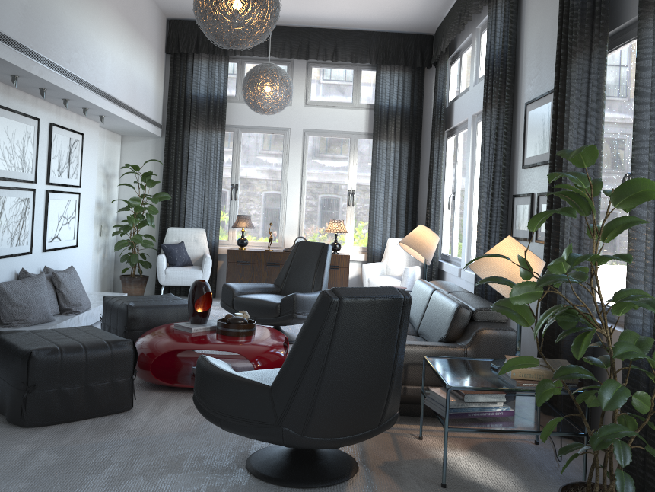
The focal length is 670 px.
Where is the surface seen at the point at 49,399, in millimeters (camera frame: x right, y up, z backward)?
(-1327, -728, -3283)

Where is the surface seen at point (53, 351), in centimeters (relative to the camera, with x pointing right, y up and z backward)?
(-132, -50, -330)

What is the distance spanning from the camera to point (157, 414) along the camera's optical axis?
11.6ft

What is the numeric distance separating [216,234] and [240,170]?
33.1 inches

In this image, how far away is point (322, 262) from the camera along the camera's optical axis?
19.3 feet

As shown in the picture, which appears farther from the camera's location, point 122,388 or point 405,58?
point 405,58

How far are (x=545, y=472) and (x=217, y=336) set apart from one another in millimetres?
2029

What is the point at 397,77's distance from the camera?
8031 mm

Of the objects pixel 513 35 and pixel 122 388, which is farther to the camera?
pixel 513 35

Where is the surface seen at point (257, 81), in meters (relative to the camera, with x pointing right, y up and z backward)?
(-0.67, 1.58, -6.39)

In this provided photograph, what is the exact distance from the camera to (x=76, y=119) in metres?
6.27

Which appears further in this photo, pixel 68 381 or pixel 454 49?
pixel 454 49

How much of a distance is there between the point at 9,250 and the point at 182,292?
124 inches

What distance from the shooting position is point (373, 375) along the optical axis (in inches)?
101

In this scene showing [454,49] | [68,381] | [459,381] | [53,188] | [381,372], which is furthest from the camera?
[454,49]

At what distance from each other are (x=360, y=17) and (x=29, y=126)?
153 inches

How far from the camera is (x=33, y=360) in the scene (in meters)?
3.24

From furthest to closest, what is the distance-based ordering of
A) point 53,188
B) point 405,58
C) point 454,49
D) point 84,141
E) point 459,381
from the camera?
1. point 405,58
2. point 454,49
3. point 84,141
4. point 53,188
5. point 459,381

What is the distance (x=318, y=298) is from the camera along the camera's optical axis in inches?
95.6

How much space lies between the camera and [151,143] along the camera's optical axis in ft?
26.6

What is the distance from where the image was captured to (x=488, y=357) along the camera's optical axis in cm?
347

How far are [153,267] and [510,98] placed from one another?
4936 mm

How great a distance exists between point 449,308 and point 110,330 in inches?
101
